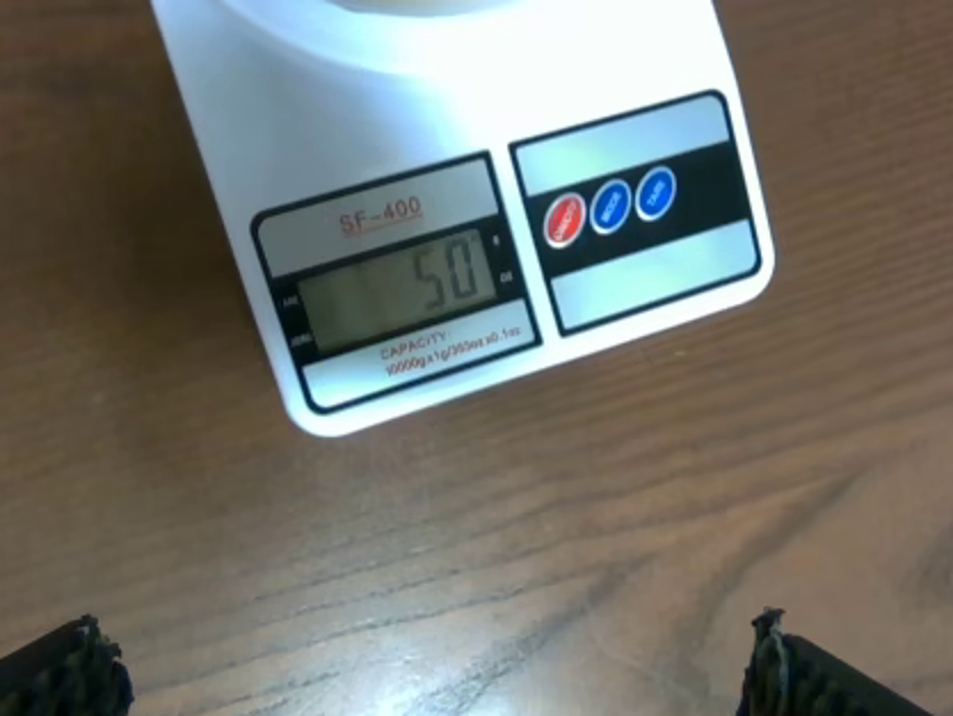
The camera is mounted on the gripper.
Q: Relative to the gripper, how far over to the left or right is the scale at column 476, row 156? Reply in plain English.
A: About 1.0 centimeters right.
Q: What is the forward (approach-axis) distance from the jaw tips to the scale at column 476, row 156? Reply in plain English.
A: Approximately 14.1 centimeters.
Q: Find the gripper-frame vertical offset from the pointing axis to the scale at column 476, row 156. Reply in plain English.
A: Roughly 4.6 centimeters up.
